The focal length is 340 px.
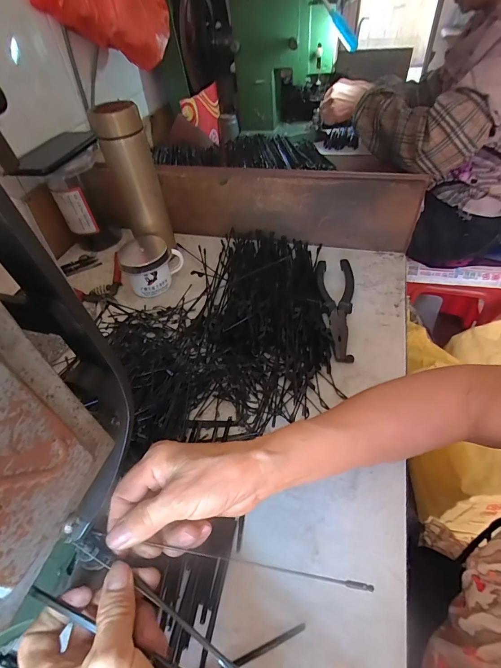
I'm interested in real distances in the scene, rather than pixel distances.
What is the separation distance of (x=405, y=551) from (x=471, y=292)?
85.0cm

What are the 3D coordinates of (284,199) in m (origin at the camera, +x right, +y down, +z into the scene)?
(0.053, -0.212, 0.542)

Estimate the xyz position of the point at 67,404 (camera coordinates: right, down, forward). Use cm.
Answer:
(-8.8, 3.4, 16.5)

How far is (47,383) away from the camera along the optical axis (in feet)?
0.495

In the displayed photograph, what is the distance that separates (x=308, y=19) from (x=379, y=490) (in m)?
0.878

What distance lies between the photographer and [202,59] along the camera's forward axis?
0.811 meters

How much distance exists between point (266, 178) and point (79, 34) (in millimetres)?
410

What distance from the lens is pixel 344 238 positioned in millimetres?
559

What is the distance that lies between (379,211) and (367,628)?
0.486 m

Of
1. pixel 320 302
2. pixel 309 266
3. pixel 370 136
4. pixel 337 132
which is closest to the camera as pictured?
pixel 320 302

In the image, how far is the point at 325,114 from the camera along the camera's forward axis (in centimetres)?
81.9

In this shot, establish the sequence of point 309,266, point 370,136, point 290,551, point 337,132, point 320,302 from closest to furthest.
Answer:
point 290,551, point 320,302, point 309,266, point 370,136, point 337,132

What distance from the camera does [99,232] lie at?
2.025ft

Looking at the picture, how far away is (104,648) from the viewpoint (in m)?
0.176

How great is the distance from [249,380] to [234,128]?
79.8 cm

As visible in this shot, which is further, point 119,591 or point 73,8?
point 73,8

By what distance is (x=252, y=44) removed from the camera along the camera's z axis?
769 mm

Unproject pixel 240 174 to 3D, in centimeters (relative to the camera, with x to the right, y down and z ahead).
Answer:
(-1.6, -24.8, 53.4)

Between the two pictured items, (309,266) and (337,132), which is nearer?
(309,266)

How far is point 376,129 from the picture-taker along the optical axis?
74.3 cm

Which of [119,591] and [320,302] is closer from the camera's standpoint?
[119,591]

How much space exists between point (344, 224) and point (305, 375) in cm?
27.7

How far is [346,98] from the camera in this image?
77.2 cm
